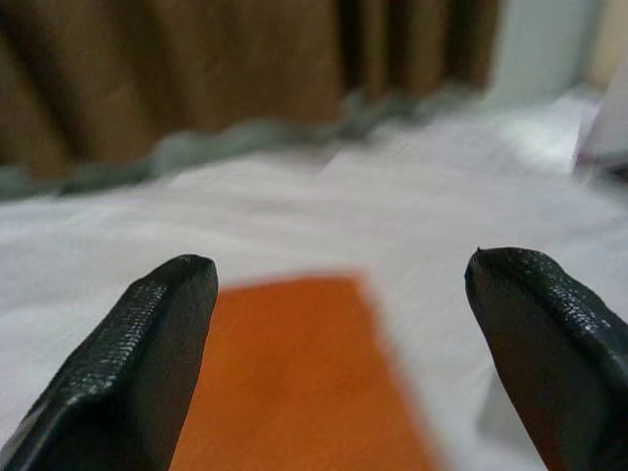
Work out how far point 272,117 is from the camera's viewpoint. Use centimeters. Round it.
~81 centimeters
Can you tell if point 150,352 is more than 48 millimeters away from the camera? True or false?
True
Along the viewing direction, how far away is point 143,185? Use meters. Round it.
~0.80 meters
